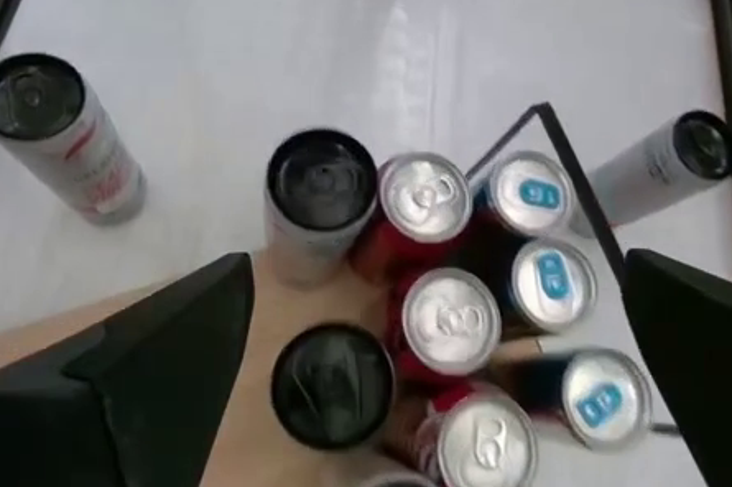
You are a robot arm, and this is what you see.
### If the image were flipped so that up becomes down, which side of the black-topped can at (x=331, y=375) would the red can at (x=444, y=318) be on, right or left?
right

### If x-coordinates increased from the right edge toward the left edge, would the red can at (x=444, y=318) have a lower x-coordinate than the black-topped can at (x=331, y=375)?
yes

